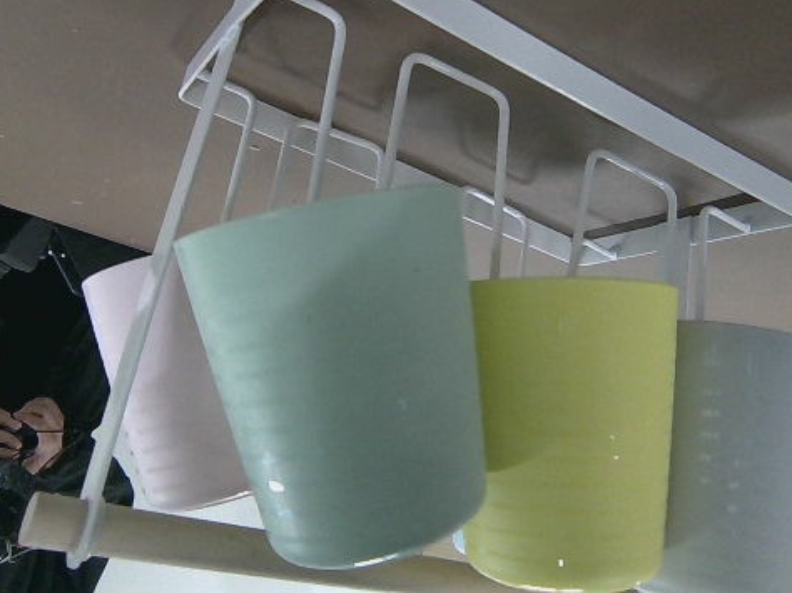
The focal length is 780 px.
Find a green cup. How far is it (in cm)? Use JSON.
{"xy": [333, 309], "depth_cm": 17.1}
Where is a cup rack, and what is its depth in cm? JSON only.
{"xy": [84, 527], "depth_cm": 20.3}
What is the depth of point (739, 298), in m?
0.453
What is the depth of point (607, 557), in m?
0.203
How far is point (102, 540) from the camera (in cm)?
20.6
